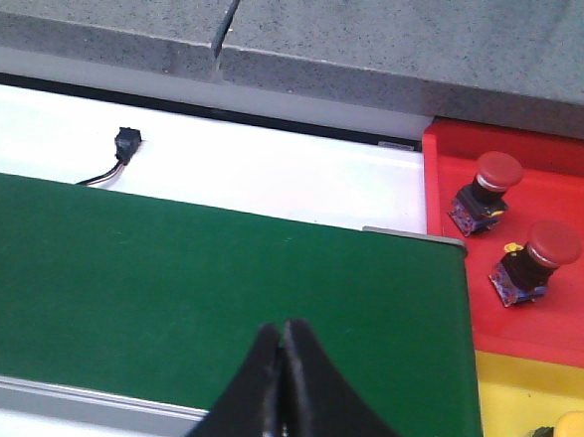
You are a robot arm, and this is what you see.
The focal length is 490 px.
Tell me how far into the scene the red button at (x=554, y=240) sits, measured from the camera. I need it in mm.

361 mm

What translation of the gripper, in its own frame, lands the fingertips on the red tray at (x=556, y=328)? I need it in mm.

221 mm right / 147 mm down / 251 mm forward

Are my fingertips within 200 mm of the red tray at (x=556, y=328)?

No

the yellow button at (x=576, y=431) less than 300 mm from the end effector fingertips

Yes

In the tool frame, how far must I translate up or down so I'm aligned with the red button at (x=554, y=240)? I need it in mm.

65 mm down

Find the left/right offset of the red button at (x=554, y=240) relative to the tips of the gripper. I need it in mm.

197 mm right

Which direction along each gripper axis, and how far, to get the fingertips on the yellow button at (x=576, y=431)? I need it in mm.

165 mm right / 136 mm down / 124 mm forward

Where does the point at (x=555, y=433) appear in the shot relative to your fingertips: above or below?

Below

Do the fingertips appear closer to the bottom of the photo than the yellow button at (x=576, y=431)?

No

